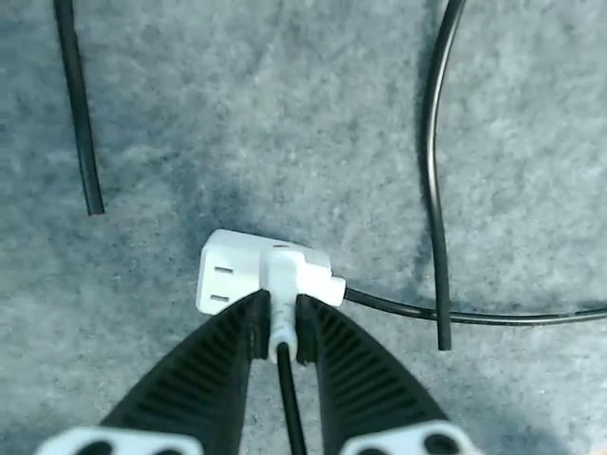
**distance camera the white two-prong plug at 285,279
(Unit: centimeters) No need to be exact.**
The depth is 14 centimeters.

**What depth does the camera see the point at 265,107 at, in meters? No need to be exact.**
About 0.15 meters from the camera.

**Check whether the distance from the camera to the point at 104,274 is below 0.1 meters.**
No

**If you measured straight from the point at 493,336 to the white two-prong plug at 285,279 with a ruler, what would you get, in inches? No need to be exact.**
Around 4 inches.

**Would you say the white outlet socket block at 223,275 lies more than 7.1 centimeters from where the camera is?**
Yes

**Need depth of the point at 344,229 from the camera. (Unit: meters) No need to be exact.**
Somewhere near 0.17 meters.

